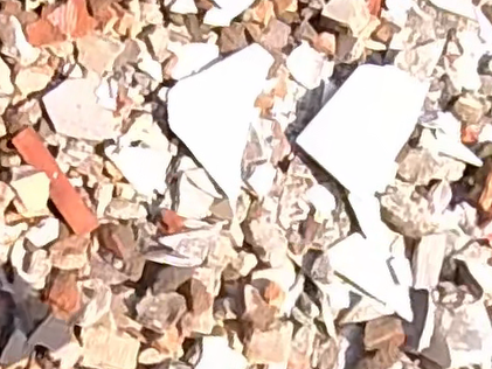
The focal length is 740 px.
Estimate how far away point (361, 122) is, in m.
1.37
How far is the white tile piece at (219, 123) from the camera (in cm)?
126.5
